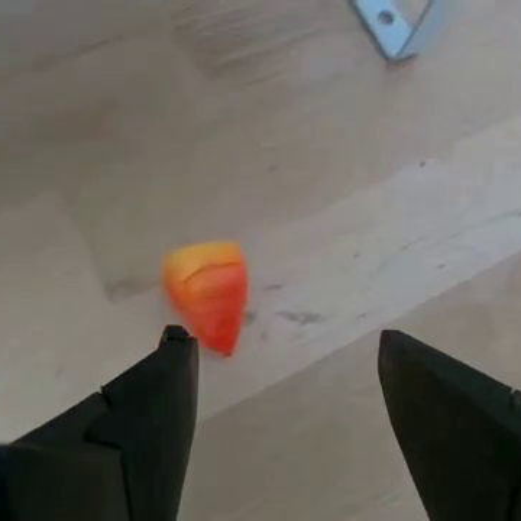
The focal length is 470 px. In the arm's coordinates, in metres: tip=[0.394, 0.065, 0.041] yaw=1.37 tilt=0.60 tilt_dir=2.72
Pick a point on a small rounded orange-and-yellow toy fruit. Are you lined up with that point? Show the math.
Small rounded orange-and-yellow toy fruit: pixel (206, 282)
Going straight down, the gripper lands at: (254, 356)
Offset right in the image ≈ -0.017 m
Offset up in the image ≈ 0.020 m
Image right, in the arm's axes = (cos(yaw), sin(yaw)) = (cos(1.37), sin(1.37)) = (0.199, 0.980)
Image up, in the arm's axes = (-sin(yaw), cos(yaw)) = (-0.980, 0.199)
Move = offset right · image right + offset up · image up = -0.017 · (0.199, 0.980) + 0.020 · (-0.980, 0.199) = (-0.023, -0.013) m
Goal = tip + move = (0.394, 0.065) + (-0.023, -0.013) = (0.371, 0.052) m
Length of the move = √((-0.023)² + (-0.013)²) = 0.026 m
Lined up (within 0.02 m)? 0.026 ≥ 0.02, so no
